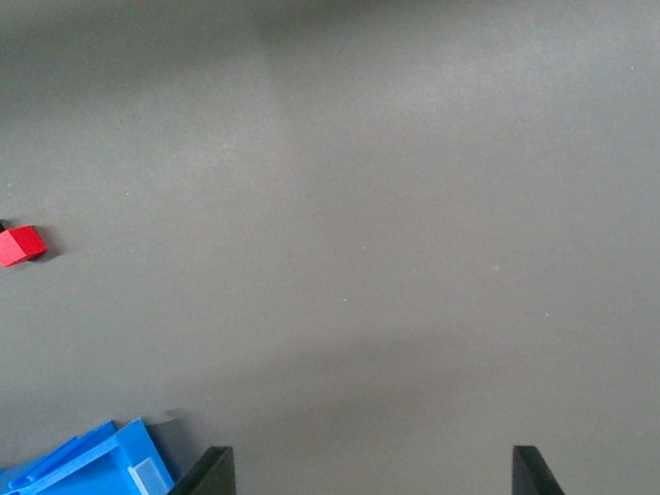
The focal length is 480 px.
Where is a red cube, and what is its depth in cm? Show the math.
Pixel: (20, 241)
Edge pixels: (14, 228), (25, 260)
Size in pixels = sqrt((25 - 14)**2 + (260 - 228)**2) = 34 px
Physical size ~ 3.9 cm
Depth = focal length * physical size / size in pixels = 480 * 3.9 / 34 = 55.1 cm
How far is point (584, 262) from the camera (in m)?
0.569
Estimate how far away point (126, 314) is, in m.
0.611
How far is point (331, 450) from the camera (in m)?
0.649
